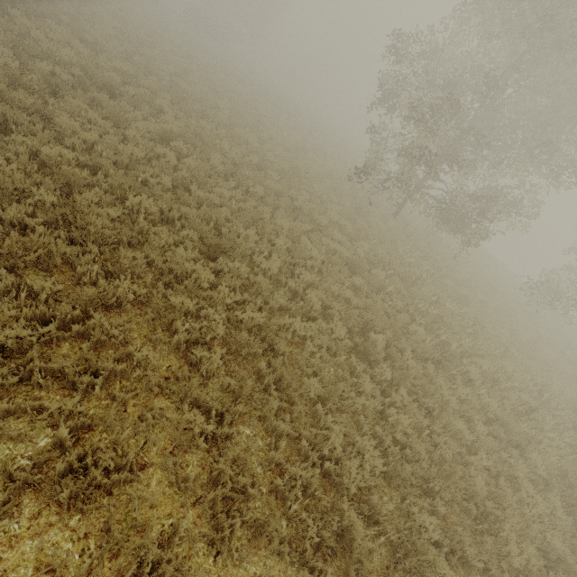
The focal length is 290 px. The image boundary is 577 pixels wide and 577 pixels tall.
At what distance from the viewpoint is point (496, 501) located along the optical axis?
595 centimetres

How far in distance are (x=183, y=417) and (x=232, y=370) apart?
4.85 feet

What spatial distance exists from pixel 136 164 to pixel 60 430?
712 cm

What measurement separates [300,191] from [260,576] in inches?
498

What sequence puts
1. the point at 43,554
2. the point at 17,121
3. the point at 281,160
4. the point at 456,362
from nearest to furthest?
the point at 43,554 < the point at 17,121 < the point at 456,362 < the point at 281,160

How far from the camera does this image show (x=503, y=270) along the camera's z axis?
1085 inches

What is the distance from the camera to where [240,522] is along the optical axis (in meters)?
3.36

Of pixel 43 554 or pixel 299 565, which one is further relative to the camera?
pixel 299 565

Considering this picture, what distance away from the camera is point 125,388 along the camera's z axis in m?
4.11

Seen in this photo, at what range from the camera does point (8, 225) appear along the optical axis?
15.6 ft

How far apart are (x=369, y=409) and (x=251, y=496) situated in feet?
9.40

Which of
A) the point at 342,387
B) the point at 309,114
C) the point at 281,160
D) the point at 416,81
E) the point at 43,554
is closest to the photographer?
the point at 43,554

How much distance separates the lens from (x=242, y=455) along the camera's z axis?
4262mm

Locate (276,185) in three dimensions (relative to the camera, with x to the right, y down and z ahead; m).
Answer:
(-0.49, -4.15, 11.61)

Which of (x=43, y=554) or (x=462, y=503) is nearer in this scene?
(x=43, y=554)

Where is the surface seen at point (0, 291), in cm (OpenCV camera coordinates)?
(-404, 4, 404)

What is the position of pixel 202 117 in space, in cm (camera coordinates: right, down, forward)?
(-424, -842, 1422)

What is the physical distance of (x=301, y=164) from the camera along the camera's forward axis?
1650 centimetres

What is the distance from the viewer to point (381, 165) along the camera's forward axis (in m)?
16.0

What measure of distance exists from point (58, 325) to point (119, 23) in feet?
78.4

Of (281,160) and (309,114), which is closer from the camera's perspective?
(281,160)

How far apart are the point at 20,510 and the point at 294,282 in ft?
19.9

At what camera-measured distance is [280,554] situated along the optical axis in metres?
3.63
